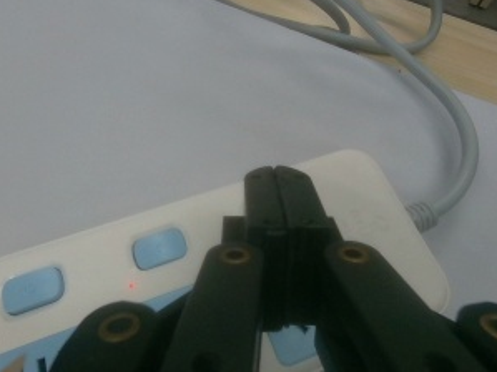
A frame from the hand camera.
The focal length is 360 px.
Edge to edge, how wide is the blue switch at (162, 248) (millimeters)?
11 mm
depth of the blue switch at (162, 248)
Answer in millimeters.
126 mm
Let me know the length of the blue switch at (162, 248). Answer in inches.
0.7 in
